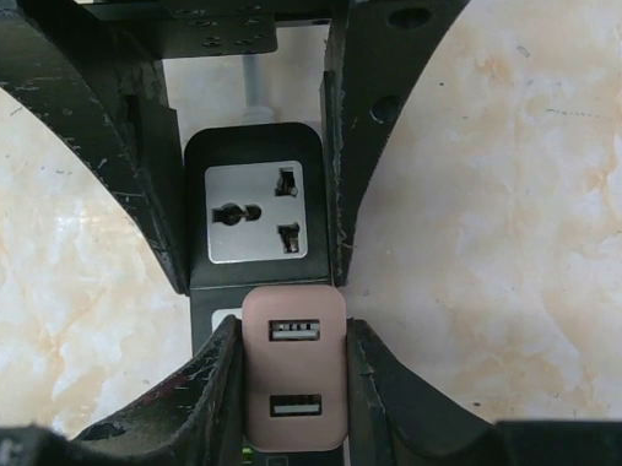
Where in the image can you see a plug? x=293, y=370
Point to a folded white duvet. I don't see any folded white duvet in this image.
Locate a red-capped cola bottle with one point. I don't see a red-capped cola bottle.
